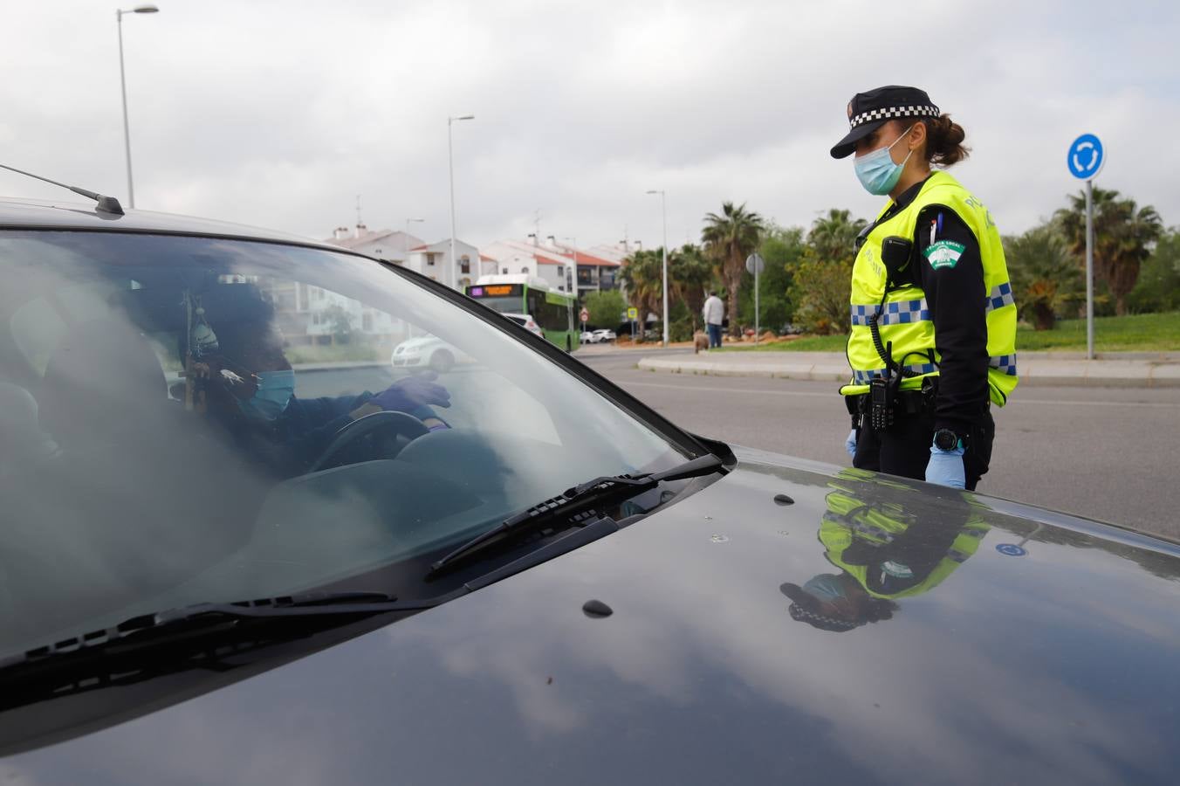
Prompt: Estimate the police officer woman at x=924, y=298's real width, not how big it looks in the image. (in metres) Digits only.
Response: 0.38

Prompt: wondering how long the police cap at x=881, y=113 is
(in metres) Digits only.
Response: 0.28

Prompt: Identify whichever of the police officer woman at x=924, y=298 and the blue latex glove at x=413, y=395 lies farther from the camera.
Response: police officer woman

Prompt: Let me know the depth of the police cap at x=881, y=113. (in metres) Digits only.
Response: 3.08

Prompt: closest to cam between the dark trousers at x=915, y=447 and the windshield wiper at x=579, y=506?
Response: windshield wiper

